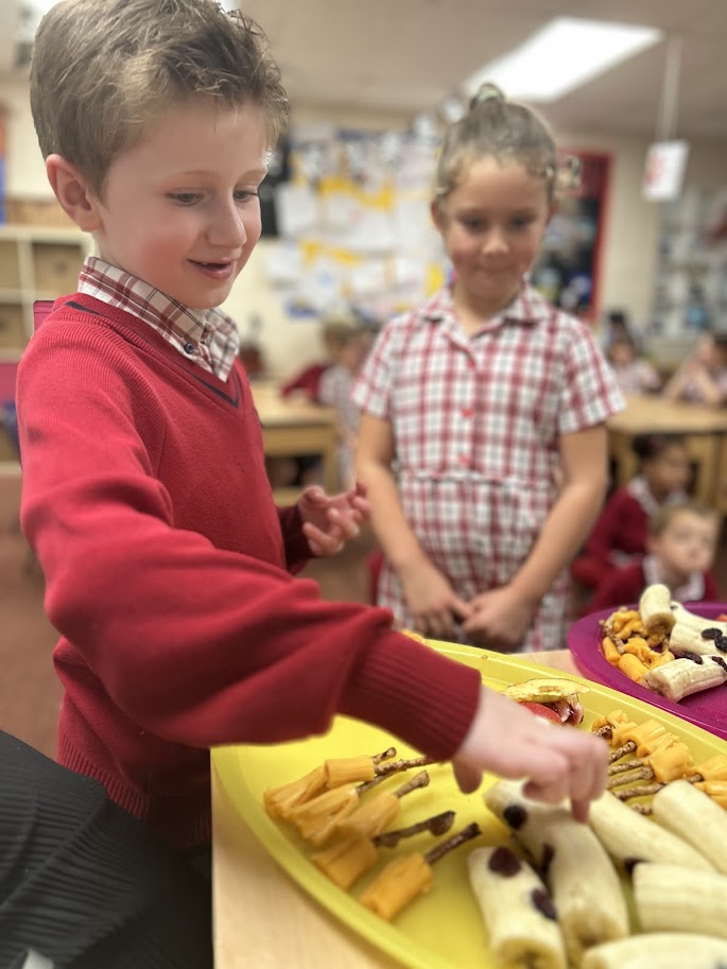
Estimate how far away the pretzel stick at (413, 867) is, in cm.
45.7
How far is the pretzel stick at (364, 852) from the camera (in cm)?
47.8
